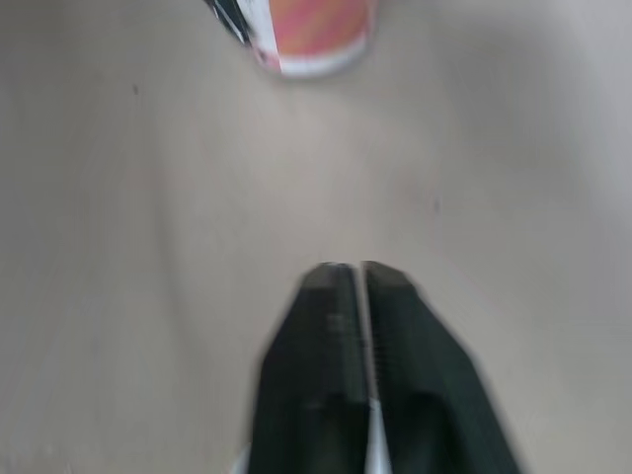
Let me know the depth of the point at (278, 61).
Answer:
16.6 cm
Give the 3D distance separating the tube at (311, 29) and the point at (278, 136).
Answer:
4.4 cm
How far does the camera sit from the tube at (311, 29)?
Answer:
15.4 cm
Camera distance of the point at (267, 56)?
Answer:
16.7 cm
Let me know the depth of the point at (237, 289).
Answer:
15.0 cm
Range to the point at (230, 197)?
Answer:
15.8 cm
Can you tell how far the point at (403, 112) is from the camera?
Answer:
17.3 cm
